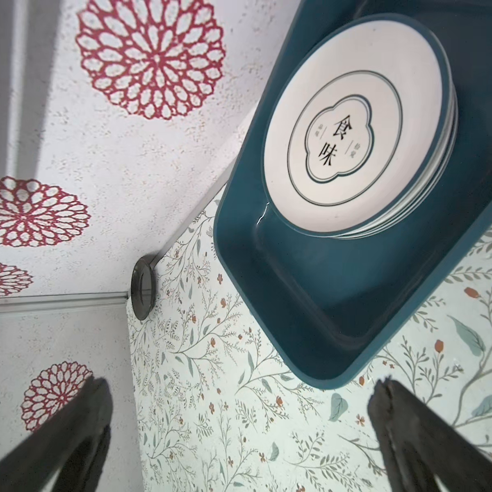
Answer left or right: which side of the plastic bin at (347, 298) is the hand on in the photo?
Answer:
left
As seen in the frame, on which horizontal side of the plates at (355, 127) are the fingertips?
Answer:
left
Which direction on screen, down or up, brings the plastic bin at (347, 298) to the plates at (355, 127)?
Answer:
up
